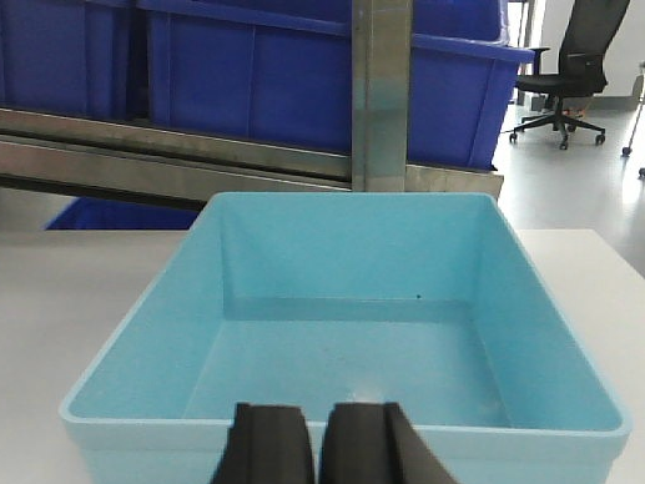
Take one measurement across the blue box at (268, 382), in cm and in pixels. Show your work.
Physical size ≈ 24.1 cm
Edge pixels: (74, 386), (597, 376)
Size in the image = √((597 - 74)² + (386 - 376)²) = 523 px
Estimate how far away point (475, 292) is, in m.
0.530
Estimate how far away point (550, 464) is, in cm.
26.2
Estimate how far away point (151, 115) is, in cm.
74.3
